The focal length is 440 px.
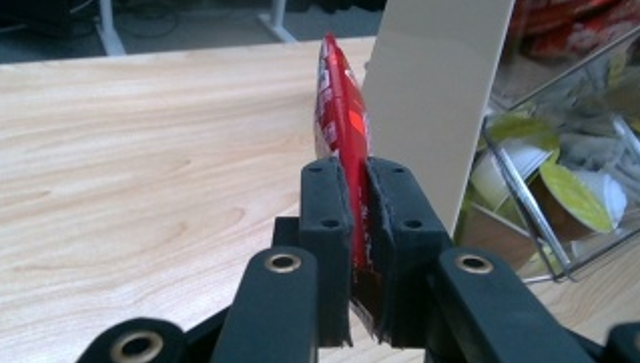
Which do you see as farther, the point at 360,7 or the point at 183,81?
the point at 360,7

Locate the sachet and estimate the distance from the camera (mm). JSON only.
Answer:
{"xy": [342, 111], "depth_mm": 123}

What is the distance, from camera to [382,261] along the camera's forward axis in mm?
83

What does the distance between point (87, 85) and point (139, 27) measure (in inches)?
64.68

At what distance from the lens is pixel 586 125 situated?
335 millimetres

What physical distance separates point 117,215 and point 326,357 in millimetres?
163

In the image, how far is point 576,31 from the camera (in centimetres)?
19.3

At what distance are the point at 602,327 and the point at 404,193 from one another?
0.297 metres

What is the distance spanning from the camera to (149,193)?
30.7 cm

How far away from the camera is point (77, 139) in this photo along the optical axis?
12.99 inches

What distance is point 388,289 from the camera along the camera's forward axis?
0.265 ft

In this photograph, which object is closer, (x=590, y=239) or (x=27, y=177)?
(x=590, y=239)

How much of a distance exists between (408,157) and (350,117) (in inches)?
6.62

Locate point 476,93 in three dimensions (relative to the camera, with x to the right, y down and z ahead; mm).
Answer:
(81, -46, 227)

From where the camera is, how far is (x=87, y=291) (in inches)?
9.60

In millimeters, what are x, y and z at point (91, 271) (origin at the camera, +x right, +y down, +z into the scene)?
(-135, 53, 253)

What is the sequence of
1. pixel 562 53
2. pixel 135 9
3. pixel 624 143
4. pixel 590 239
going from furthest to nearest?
pixel 135 9, pixel 624 143, pixel 590 239, pixel 562 53

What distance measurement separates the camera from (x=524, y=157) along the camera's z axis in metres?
0.270
